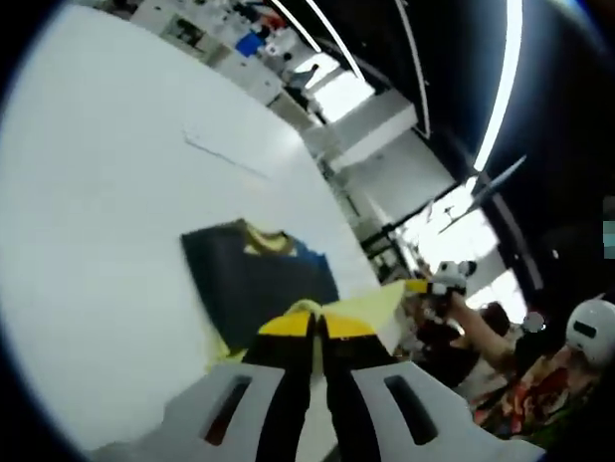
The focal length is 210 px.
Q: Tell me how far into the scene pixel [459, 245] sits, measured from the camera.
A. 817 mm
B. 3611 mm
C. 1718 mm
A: B. 3611 mm
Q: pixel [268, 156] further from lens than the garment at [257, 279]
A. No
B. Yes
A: B. Yes
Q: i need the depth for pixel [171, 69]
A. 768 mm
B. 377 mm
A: B. 377 mm
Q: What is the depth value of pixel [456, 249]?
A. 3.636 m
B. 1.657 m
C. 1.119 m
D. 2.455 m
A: A. 3.636 m
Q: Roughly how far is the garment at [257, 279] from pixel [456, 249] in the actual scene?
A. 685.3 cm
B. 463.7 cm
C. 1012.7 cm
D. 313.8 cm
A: B. 463.7 cm
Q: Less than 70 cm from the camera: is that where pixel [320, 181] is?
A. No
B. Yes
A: A. No
